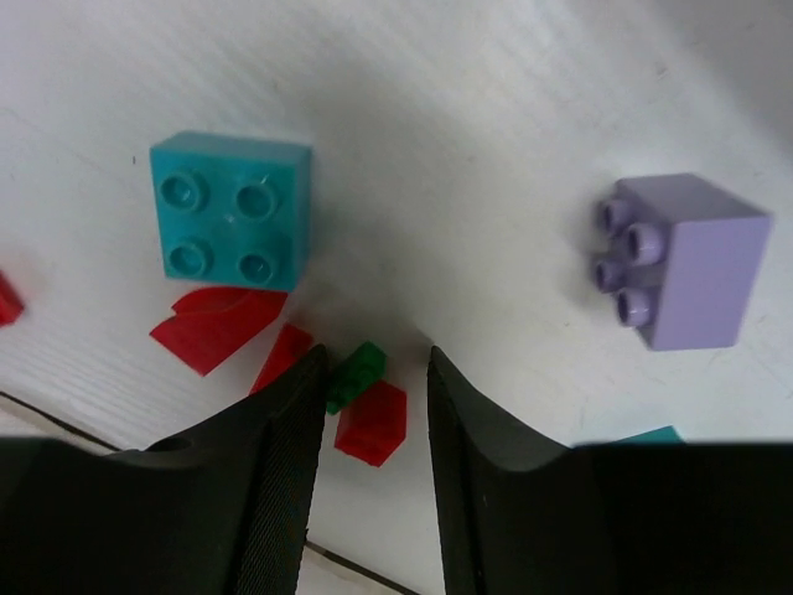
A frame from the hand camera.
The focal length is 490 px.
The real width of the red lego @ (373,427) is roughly 2 cm.
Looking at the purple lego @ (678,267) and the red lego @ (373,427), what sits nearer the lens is the purple lego.
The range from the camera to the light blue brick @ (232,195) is 11 cm.
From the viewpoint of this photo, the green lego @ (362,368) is 14 cm away.
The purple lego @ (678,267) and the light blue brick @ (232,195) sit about 10 cm from each other.
